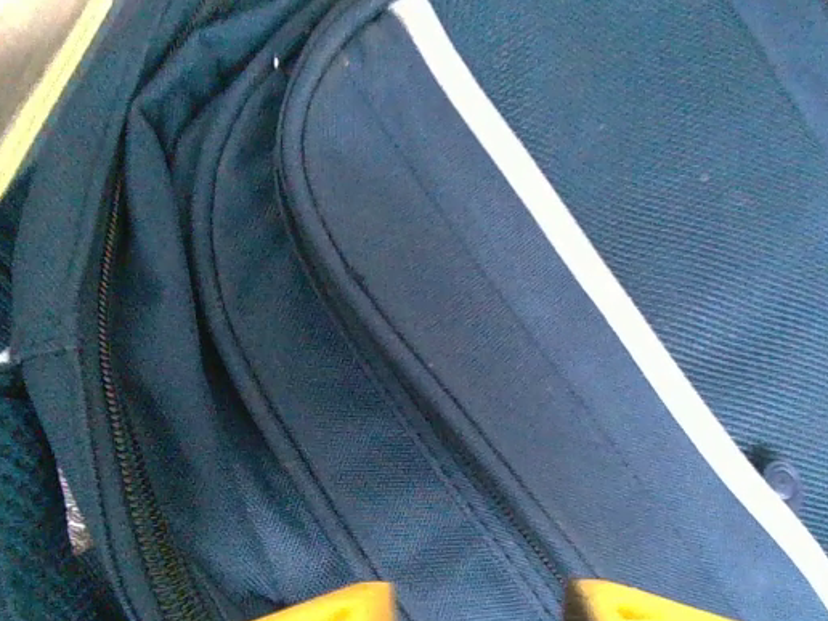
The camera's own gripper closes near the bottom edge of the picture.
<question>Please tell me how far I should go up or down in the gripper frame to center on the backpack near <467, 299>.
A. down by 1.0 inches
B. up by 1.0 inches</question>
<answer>B. up by 1.0 inches</answer>
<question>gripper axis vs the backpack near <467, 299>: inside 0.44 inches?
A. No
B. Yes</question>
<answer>A. No</answer>
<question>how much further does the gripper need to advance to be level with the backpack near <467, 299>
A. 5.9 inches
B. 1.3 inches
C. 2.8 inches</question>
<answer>C. 2.8 inches</answer>
